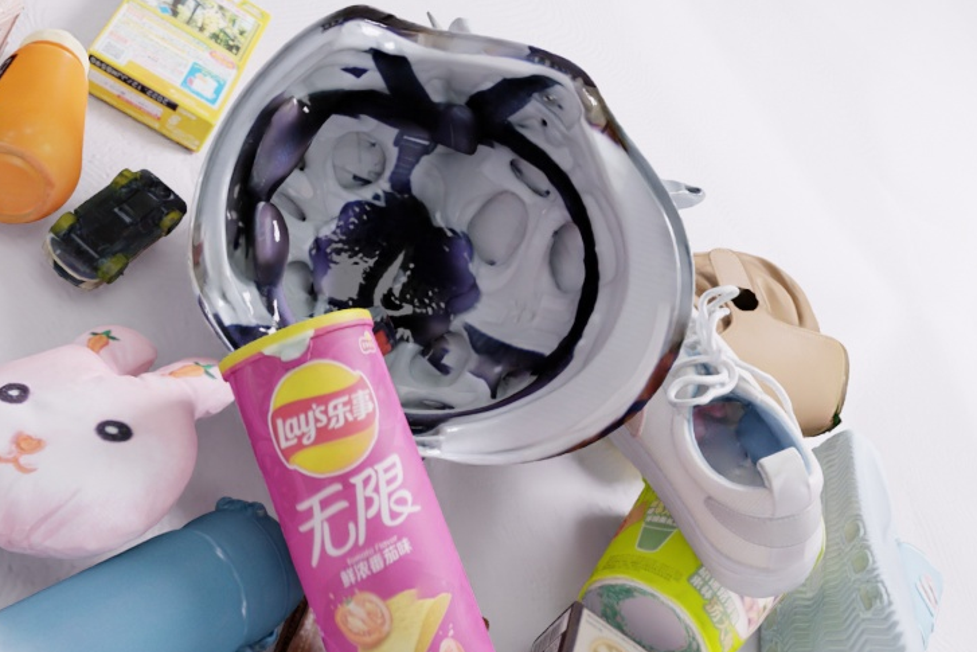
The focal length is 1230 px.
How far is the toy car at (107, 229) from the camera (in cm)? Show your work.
Edge pixels: (56, 274), (163, 182)
Real size ~ 7.6 cm
Size in pixels = sqrt((163 - 56)**2 + (274 - 182)**2) = 141 px
Distance from the camera = focal length * real size / size in pixels = 1230 * 7.6 / 141 = 66.3 cm
